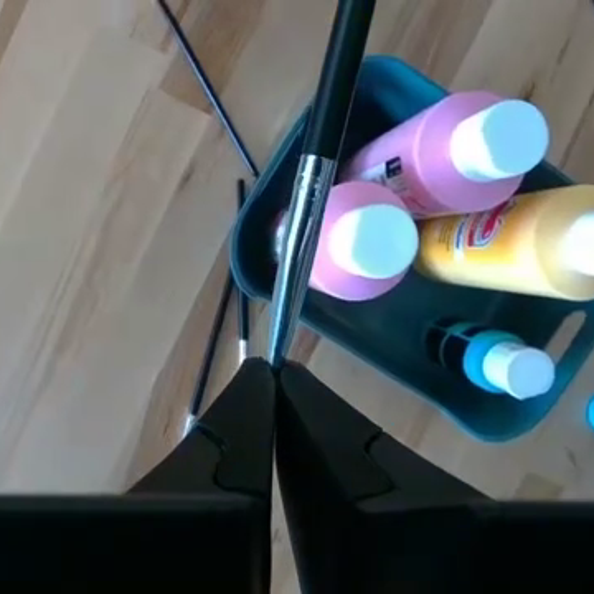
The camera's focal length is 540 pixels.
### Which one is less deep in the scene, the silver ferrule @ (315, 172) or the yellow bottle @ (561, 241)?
silver ferrule

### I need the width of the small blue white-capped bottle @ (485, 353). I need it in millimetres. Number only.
33

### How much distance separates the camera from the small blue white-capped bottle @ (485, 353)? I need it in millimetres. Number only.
289

